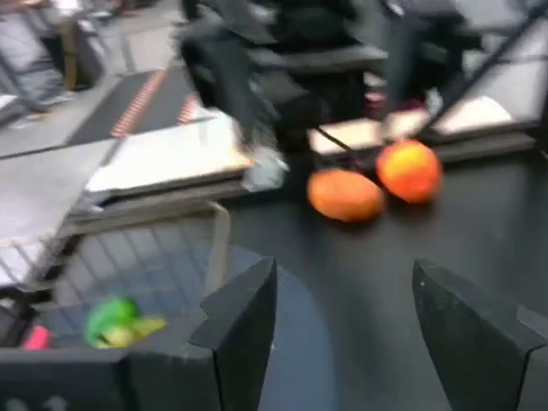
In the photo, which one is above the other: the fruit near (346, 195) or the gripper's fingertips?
The fruit near (346, 195)

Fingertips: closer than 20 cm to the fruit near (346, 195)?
Nope

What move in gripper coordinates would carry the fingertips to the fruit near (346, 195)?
Right 3.0 cm, then down 8.5 cm, then forward 33.8 cm

